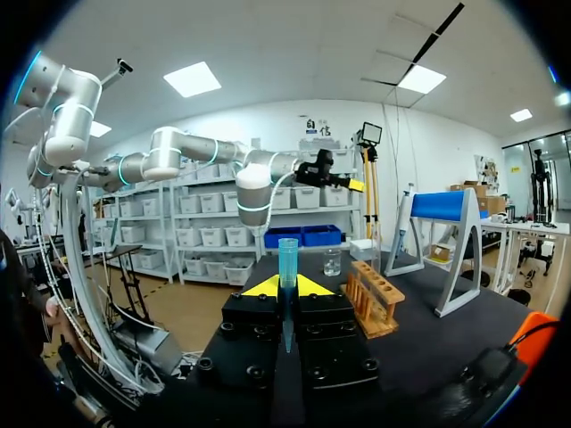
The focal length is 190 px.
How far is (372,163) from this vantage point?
2.167m

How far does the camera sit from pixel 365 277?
1.276 ft

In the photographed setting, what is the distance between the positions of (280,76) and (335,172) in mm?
1436

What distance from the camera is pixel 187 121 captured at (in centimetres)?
266.3

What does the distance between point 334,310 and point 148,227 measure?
3571 mm

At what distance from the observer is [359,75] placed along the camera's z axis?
1891 millimetres

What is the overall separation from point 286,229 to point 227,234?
2.550 ft

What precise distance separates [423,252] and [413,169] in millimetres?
1395

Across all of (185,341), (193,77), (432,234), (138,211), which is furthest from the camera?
(138,211)

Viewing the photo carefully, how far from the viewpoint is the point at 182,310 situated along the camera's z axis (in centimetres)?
148.9

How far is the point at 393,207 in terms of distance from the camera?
2.556 m

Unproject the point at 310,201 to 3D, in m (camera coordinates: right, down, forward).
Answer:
(0.231, -0.078, 2.002)

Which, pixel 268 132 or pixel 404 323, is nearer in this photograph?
pixel 404 323

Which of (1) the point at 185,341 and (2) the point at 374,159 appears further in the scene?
(2) the point at 374,159

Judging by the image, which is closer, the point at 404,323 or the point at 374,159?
the point at 404,323

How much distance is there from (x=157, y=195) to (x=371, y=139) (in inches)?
124.07

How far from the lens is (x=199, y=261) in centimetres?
215.3

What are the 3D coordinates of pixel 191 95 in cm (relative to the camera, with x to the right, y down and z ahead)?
(-137.4, -157.9, 203.5)

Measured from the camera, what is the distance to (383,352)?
8.63 inches

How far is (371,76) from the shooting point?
1.867m

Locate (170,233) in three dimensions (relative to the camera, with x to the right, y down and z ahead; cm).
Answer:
(-185.7, 39.0, 251.9)

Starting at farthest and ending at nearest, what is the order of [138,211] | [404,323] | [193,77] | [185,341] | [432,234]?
[138,211] → [432,234] → [193,77] → [185,341] → [404,323]

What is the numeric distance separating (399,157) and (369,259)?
8.250 ft
